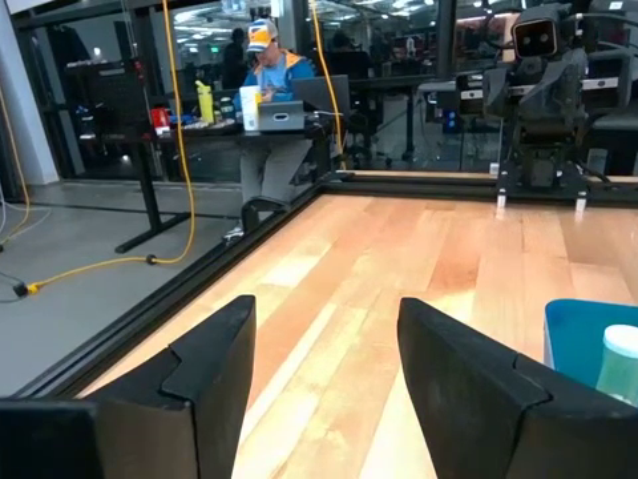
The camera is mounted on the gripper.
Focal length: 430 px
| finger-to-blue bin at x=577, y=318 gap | 10.5 in. |
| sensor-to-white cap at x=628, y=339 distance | 9.9 in. |
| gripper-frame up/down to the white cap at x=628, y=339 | Down by 3.3 in. |
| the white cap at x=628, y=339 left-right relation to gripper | Right. |
